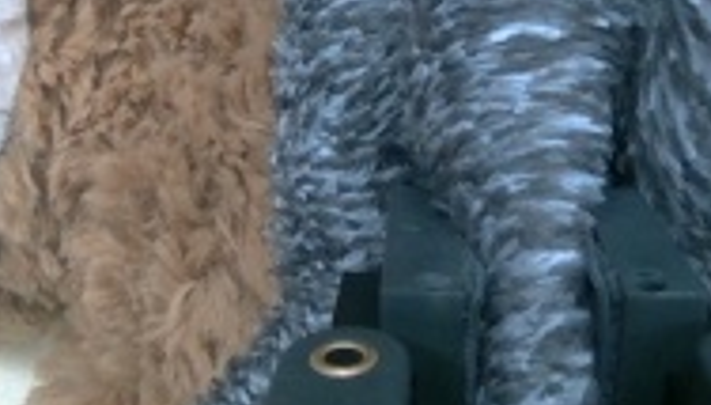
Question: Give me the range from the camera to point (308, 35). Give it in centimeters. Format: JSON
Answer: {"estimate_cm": 9.9}

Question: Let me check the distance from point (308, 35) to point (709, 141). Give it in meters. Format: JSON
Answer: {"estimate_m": 0.048}

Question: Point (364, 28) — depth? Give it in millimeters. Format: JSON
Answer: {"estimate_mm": 95}

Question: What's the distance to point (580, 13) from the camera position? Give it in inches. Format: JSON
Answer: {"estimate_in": 3.4}

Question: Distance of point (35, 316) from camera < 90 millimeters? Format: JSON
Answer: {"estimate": false}

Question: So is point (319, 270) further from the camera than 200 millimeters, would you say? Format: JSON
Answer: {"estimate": false}

